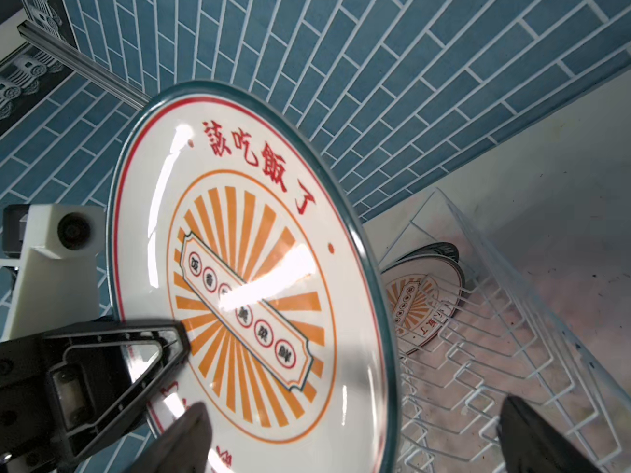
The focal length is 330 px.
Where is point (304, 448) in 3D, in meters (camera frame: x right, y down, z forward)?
(-0.003, 0.078, 0.131)

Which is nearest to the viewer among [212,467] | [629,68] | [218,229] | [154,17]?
[218,229]

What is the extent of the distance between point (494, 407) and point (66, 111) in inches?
41.33

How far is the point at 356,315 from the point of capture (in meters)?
0.097

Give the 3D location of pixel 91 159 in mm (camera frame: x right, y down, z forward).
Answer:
(-535, -176, 853)

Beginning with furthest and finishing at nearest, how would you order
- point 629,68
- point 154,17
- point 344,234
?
point 154,17 → point 629,68 → point 344,234

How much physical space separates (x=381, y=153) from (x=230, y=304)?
0.629 meters

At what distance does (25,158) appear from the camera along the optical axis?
31.64 inches

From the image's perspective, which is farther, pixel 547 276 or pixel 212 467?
pixel 547 276

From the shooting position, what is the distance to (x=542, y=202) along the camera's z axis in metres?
0.388

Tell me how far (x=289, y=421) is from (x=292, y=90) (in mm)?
642

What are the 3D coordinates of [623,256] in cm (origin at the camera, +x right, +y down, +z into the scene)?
(28.9, 1.7, 27.5)

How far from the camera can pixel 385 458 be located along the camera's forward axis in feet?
0.305

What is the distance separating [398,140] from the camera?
2.190ft

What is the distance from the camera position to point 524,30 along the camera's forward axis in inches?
15.96

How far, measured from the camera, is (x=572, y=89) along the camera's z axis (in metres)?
0.436

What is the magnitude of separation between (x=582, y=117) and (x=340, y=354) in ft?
1.576

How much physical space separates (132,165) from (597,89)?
554 mm

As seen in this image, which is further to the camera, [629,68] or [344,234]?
[629,68]

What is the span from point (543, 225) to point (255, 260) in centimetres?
38.1

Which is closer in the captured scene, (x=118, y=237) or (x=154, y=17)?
(x=118, y=237)

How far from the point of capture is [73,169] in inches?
32.81

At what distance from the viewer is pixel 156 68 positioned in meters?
0.801
